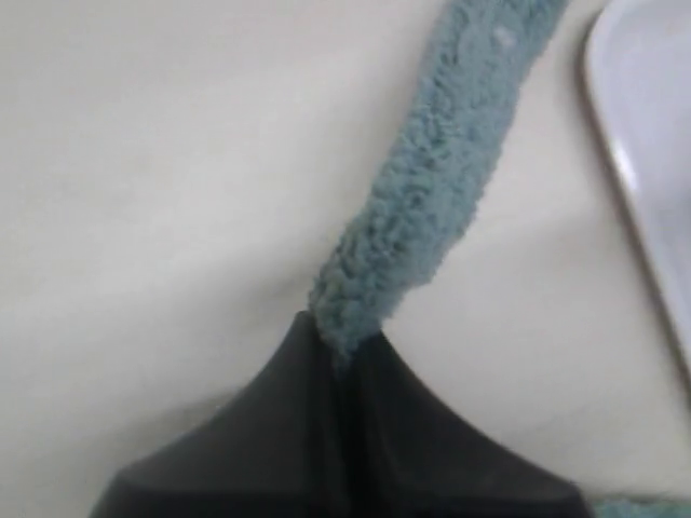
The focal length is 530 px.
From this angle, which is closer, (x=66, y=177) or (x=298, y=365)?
(x=298, y=365)

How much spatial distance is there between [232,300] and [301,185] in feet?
0.174

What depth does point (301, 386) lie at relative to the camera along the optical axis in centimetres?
8.3

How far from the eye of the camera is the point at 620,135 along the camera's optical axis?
225 mm

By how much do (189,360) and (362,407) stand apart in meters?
0.138

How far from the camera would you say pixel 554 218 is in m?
0.221

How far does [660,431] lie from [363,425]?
0.193 m

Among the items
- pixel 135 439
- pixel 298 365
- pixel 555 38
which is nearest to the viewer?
pixel 298 365

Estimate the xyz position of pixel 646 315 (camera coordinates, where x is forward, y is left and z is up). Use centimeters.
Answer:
(21.8, -12.3, -3.3)

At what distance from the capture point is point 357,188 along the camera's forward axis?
215 millimetres

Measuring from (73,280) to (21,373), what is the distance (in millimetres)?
38

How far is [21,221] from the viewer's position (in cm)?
20.1

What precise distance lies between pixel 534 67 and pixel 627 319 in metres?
0.112

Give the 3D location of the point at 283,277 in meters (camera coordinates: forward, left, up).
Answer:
(0.208, 0.024, -0.017)

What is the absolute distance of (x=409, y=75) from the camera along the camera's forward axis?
0.222 meters

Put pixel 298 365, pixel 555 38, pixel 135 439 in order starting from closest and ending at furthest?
pixel 298 365 < pixel 135 439 < pixel 555 38

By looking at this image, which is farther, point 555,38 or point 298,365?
point 555,38

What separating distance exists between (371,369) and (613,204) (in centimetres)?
17.5

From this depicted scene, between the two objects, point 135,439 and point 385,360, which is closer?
point 385,360

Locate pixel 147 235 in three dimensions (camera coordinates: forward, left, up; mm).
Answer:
(205, 75, 0)

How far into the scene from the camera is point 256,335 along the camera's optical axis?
0.672 feet

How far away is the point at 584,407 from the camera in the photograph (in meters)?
0.212

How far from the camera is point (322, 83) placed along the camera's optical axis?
21.8 cm
